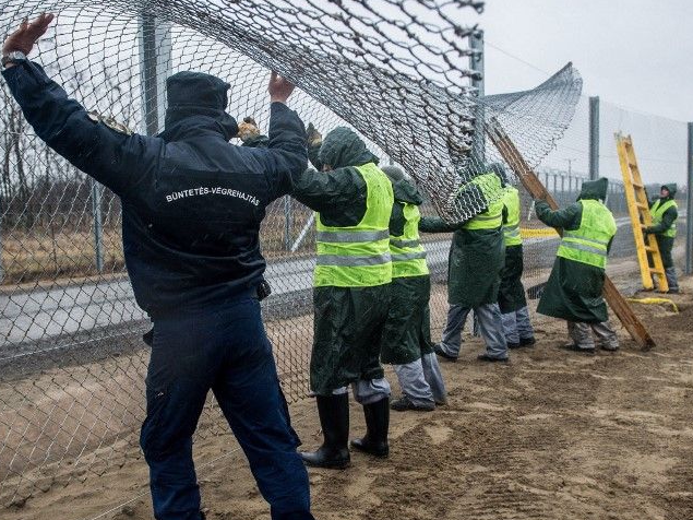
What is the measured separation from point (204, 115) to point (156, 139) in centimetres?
24

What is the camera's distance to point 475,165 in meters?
4.33

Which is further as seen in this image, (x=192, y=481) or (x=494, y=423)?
(x=494, y=423)

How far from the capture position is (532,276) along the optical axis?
13.0m

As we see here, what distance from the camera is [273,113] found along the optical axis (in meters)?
3.01

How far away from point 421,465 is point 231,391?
1637 mm

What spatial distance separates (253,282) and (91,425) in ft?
8.29

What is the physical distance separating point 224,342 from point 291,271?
384 centimetres

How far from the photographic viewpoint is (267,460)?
2.64 m

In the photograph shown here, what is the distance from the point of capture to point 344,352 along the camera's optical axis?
12.3 ft

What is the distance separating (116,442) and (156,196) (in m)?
2.45

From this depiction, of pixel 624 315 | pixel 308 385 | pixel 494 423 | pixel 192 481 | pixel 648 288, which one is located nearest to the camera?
pixel 192 481

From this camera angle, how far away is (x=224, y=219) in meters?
2.58

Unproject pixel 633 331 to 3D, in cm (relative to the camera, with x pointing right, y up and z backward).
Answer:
(279, -70, -723)

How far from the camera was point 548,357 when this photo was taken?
22.6ft

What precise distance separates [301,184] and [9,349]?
171 inches

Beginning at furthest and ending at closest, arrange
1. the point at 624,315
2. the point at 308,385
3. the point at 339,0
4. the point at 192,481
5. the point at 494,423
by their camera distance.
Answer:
the point at 624,315, the point at 308,385, the point at 494,423, the point at 192,481, the point at 339,0

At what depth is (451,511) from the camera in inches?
131

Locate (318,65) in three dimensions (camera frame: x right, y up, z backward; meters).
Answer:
(-0.12, 0.85, -3.27)

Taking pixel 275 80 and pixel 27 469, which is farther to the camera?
pixel 27 469

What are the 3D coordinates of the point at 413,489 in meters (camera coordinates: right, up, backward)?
(0.32, -1.12, -3.58)

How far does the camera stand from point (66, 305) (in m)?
8.59

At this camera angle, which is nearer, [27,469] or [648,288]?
[27,469]
